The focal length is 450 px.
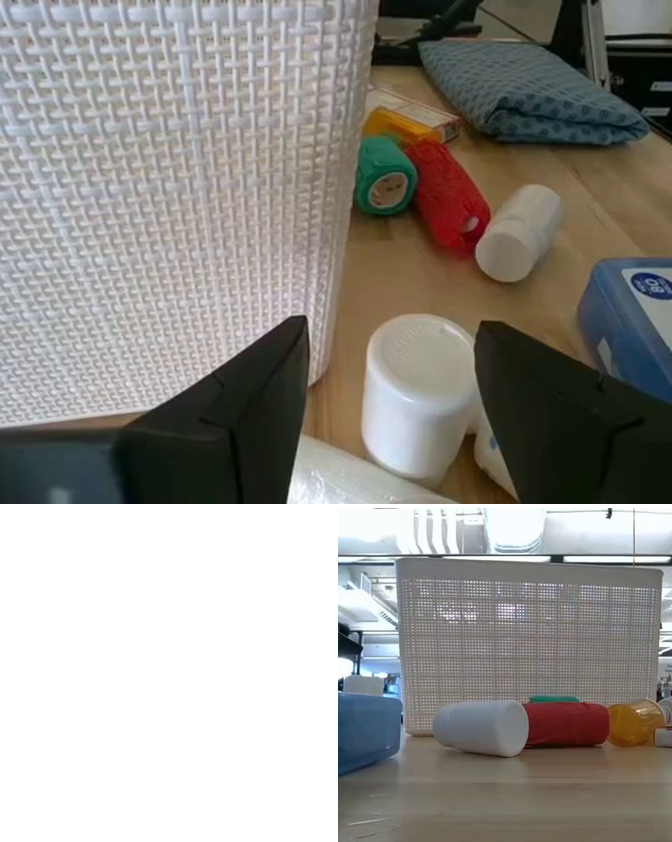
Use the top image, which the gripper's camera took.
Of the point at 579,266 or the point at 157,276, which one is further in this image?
the point at 579,266

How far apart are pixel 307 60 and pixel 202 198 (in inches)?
2.05

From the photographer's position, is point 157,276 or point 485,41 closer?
point 157,276

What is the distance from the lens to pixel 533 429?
76 mm

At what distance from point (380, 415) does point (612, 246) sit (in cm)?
27.2

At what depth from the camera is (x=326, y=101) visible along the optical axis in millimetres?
129

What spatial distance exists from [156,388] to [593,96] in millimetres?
515

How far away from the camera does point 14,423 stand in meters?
0.191

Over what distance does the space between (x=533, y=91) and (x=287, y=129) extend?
430 millimetres

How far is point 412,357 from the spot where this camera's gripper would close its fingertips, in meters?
0.050

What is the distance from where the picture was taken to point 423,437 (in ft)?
0.504

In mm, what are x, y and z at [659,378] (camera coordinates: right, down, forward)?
(135, 53, 182)

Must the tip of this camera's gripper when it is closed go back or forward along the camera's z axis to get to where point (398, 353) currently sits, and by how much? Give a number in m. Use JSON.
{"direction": "forward", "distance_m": 0.047}

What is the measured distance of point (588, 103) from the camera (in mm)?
471

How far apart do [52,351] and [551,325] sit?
0.258m

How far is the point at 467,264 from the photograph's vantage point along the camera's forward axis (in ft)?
1.033

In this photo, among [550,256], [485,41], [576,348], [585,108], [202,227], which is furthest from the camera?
[485,41]

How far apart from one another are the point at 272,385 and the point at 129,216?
0.091 meters

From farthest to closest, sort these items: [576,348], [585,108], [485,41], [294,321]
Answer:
1. [485,41]
2. [585,108]
3. [576,348]
4. [294,321]

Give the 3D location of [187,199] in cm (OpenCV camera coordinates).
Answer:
(-4.5, -1.6, 14.0)

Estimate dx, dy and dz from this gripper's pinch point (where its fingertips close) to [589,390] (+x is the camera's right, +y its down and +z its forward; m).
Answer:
(0.025, 0.001, -0.042)

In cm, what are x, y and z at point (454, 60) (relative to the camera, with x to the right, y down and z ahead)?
(15.5, -24.9, 58.7)

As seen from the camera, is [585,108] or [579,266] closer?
[579,266]

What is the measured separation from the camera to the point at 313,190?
148 millimetres

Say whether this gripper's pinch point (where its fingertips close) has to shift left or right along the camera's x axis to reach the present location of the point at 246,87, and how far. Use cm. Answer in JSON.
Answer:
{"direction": "left", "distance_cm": 3.8}

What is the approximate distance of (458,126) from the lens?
0.499 meters

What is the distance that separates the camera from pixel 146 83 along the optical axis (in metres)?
0.116
